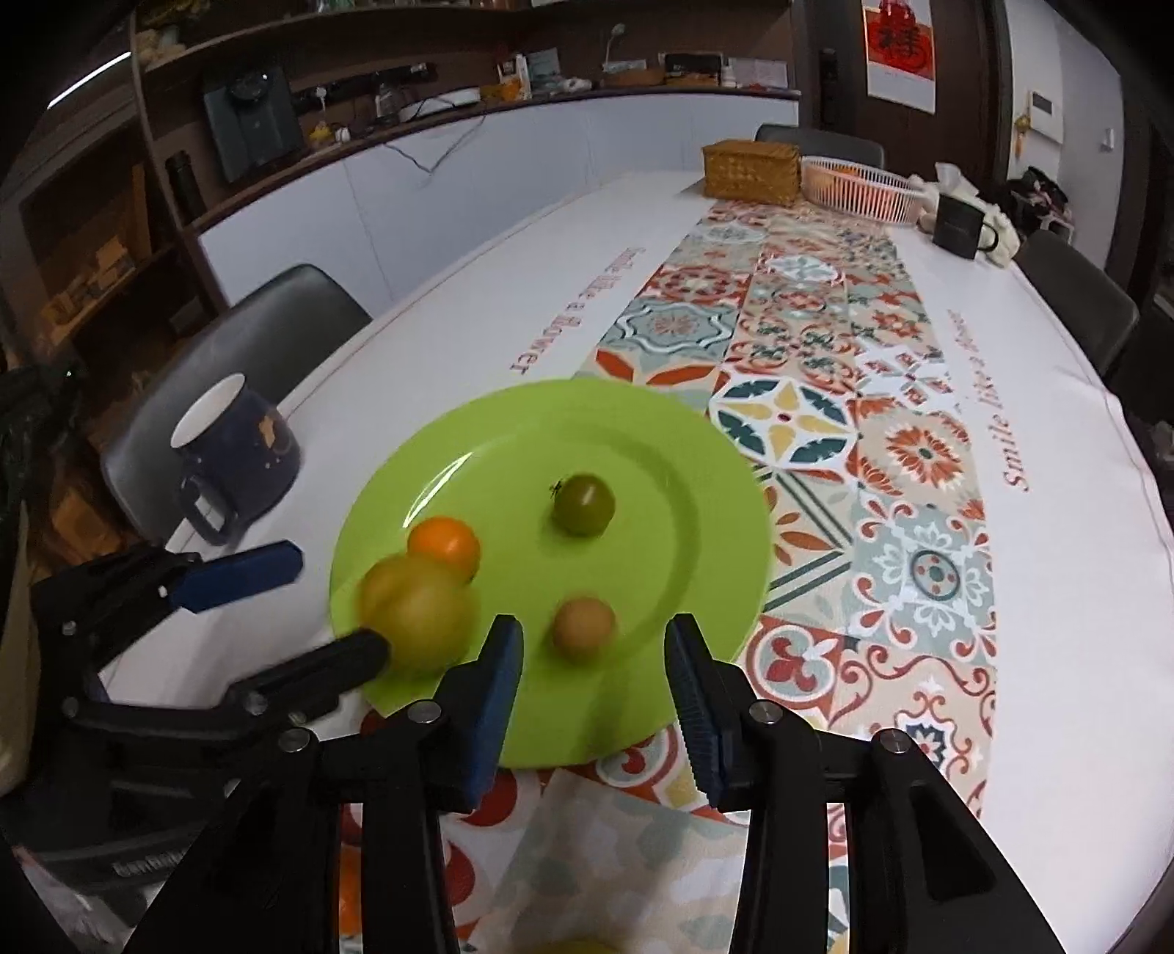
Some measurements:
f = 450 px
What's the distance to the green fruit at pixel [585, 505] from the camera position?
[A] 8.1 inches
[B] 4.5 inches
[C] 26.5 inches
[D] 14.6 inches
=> A
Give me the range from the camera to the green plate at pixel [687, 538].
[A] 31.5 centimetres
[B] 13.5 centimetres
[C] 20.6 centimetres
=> C
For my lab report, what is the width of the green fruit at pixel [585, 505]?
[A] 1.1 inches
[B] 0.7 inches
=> A
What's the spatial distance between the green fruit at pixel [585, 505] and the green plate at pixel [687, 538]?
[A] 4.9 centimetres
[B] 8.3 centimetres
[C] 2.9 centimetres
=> A
